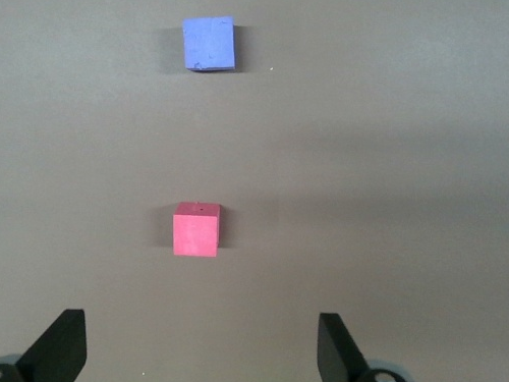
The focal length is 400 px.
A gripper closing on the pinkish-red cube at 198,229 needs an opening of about 6.5 cm.
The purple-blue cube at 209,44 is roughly 6.3 cm across.
